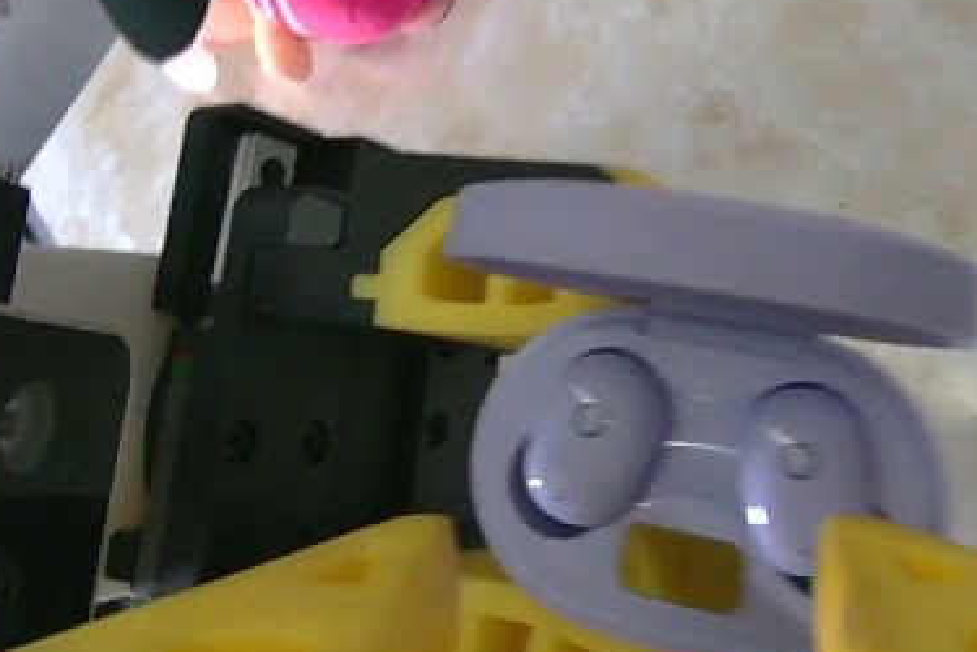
If this image were projected onto a thin screen and watched from in front of the screen, would the lid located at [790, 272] appear to the left or right of the small pale egg-shaped plastic earbud located at [592, 449]?
right
To drag a selection box from the center of the small pale egg-shaped plastic earbud located at [592, 449] to the center of the lid in top-origin pixel coordinates, would the y displacement be negative or positive?
negative
Imagine a barrier running down the left edge of the frame. Which would be nearer to it sideways, the lid or the small pale egg-shaped plastic earbud located at [592, 449]?
the small pale egg-shaped plastic earbud
With image rows numbered from the top starting at zero, is the row number of the lid smaller than that of the small pale egg-shaped plastic earbud located at [592, 449]?
yes
